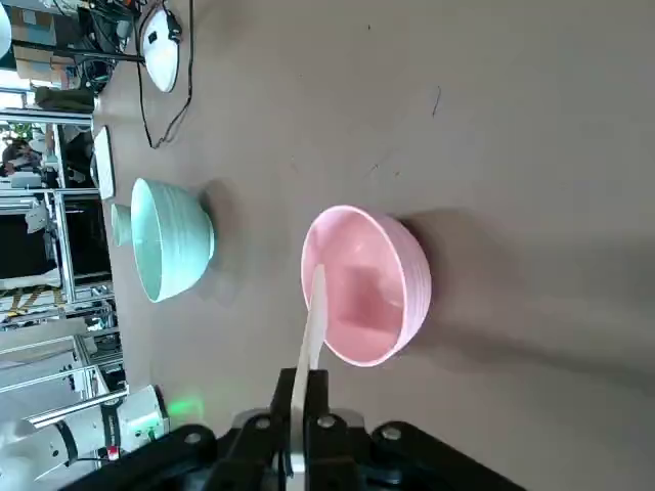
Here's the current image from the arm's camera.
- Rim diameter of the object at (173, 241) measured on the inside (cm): 18.9
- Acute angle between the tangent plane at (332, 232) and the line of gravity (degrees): 23
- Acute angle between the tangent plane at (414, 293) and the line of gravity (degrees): 15
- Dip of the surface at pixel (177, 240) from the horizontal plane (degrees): 71
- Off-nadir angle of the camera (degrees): 54
